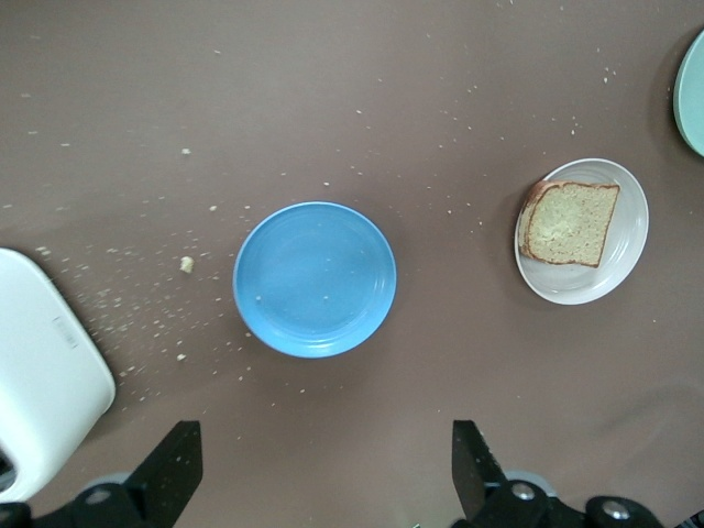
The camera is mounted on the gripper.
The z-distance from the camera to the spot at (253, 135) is 48.8 cm.
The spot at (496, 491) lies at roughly 10.7 cm from the camera.
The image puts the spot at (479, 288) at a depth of 58.4 cm.
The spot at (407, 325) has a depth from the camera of 58.1 cm.
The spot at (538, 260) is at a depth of 55.3 cm.
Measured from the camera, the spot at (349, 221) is 51.5 cm away.
